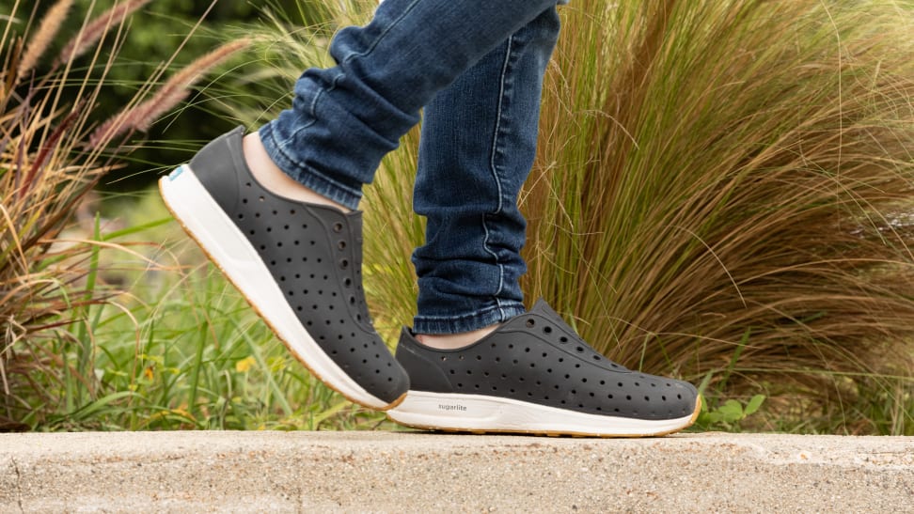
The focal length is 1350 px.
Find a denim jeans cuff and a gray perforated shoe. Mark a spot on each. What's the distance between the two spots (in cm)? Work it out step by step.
Denim jeans cuff: at (466, 319), depth: about 121.4 cm
Gray perforated shoe: at (537, 384), depth: about 120.3 cm
Offset in the image plane: about 8.5 cm
Depth offset = 121.4 - 120.3 = 1.1 cm
Straight-line distance = sqrt(offset in the image plane^2 + depth offset^2) = sqrt(8.5^2 + 1.1^2) = 8.6 cm
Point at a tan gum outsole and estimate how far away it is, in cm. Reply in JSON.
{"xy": [565, 432], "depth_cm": 120.5}
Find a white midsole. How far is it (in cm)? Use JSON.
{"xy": [517, 416], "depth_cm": 121.2}
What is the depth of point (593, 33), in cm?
135.0
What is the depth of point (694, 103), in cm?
134.5
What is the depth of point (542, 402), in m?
1.21
